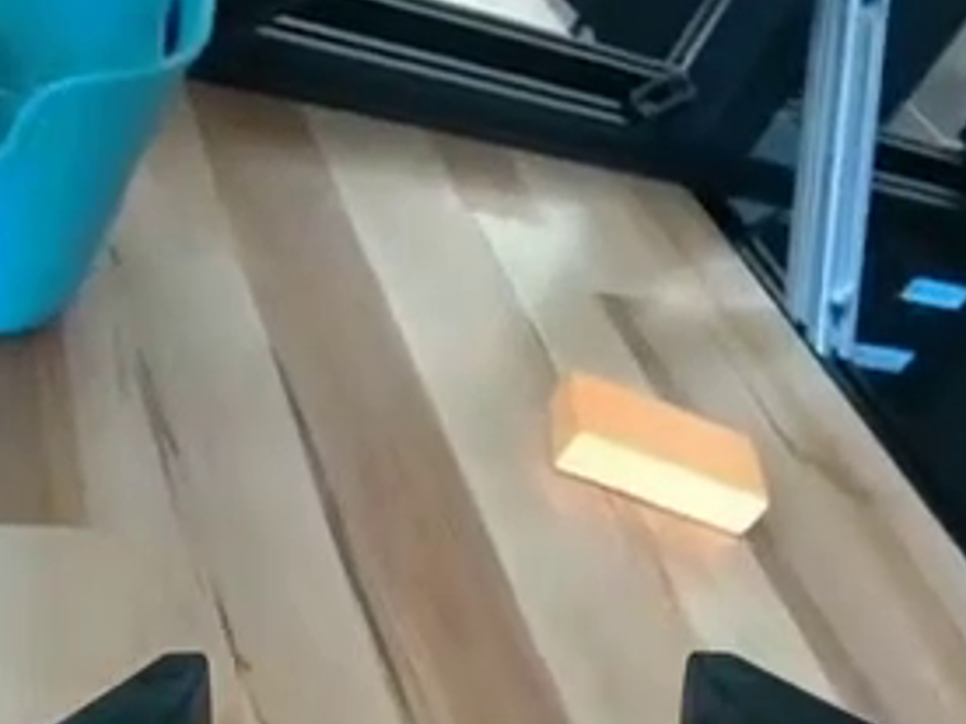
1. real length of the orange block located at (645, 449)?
6.5 cm.
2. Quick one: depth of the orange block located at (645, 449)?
31.1 cm.
